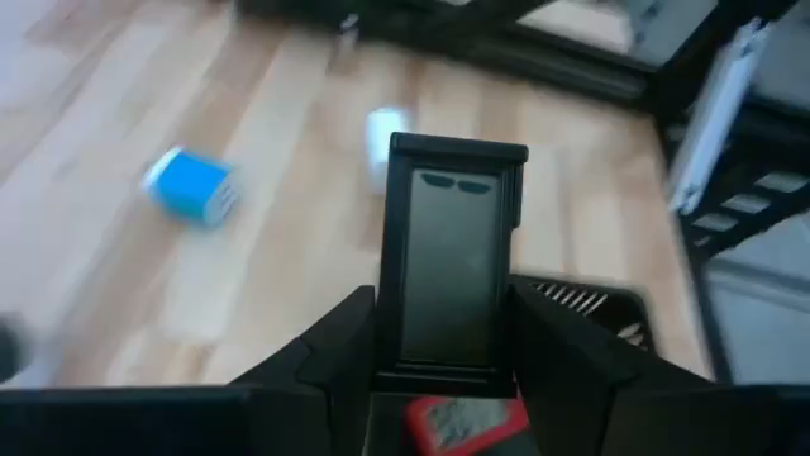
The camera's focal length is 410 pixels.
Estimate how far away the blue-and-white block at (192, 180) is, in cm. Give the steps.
Actual size ~ 4.0 cm
Endpoints: (179, 215), (202, 157)
Apparent size = sqrt((202 - 179)**2 + (215 - 157)**2) = 62 px
Depth = focal length * actual size / apparent size = 410 * 4.0 / 62 = 26.5 cm
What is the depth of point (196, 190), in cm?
25.0
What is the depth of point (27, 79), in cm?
30.7
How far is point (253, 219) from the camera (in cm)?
28.4
